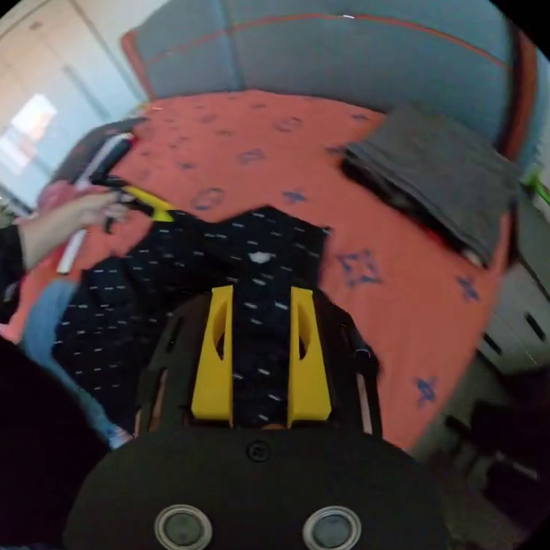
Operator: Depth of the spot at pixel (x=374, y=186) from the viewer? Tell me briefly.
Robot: Depth: 13.9 inches.
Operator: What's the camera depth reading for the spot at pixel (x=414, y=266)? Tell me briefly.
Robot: Roughly 11.5 inches from the viewpoint.
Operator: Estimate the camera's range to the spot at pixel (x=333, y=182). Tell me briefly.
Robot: Looks like 15.5 inches.
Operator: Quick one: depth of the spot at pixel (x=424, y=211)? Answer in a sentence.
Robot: It's roughly 11.5 inches from the lens.
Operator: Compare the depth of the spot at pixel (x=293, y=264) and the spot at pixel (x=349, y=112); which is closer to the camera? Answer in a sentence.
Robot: I'd say the spot at pixel (x=293, y=264).
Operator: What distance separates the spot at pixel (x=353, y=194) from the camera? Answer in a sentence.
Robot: That's 14.6 inches.
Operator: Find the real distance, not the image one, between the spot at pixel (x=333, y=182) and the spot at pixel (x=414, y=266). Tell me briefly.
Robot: Around 8.8 inches, point to point.
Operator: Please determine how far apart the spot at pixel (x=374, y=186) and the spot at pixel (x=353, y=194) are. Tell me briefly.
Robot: About 1.7 inches apart.
